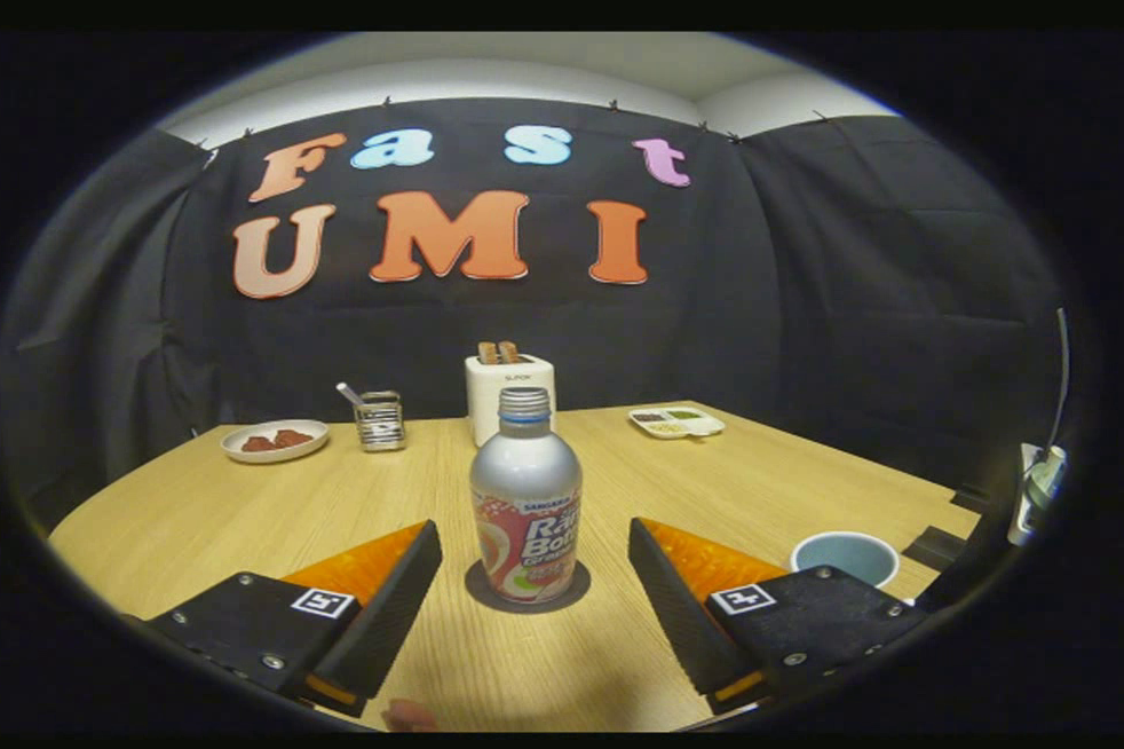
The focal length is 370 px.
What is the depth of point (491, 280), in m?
0.686
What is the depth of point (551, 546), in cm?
19.7
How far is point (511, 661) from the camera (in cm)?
16.2
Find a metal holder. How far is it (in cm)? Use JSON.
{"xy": [379, 419], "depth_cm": 51.4}
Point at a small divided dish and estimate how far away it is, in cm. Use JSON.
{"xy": [677, 422], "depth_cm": 60.0}
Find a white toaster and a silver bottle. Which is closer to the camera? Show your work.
White toaster: pixel (484, 396), depth ≈ 52.0 cm
Silver bottle: pixel (525, 499), depth ≈ 18.4 cm
Compare the depths: 18.4 < 52.0
Closer: silver bottle
